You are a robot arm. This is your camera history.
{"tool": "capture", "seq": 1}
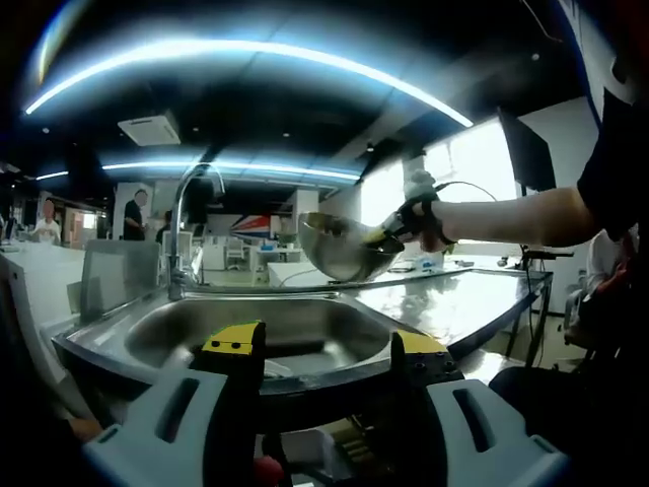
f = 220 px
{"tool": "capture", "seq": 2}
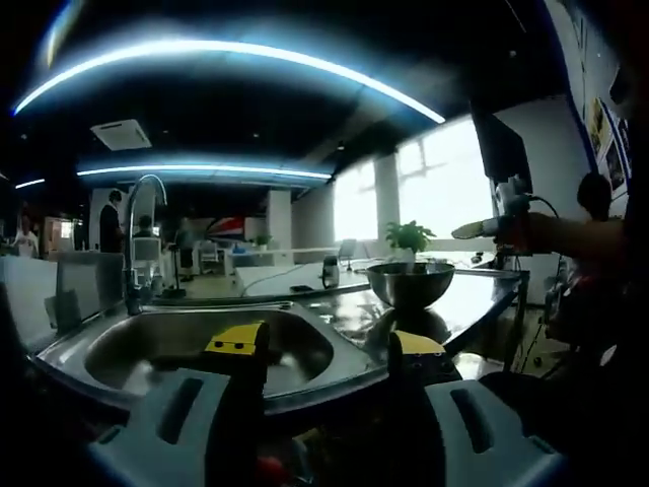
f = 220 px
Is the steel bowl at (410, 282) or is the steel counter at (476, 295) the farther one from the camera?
The steel counter.
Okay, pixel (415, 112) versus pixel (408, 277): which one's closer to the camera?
The nearer one is pixel (408, 277).
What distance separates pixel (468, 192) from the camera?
It's 86.6 in away.
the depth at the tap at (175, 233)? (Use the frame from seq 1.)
16.6 in from the camera.
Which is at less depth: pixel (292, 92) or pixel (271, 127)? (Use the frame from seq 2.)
pixel (292, 92)
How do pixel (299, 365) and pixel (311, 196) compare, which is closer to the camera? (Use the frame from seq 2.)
Pixel (299, 365), it seems.
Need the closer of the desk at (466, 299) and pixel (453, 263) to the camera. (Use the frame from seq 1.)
The desk at (466, 299), by the look of it.
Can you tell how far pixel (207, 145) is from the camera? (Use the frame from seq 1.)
The camera is 112.6 in from pixel (207, 145).
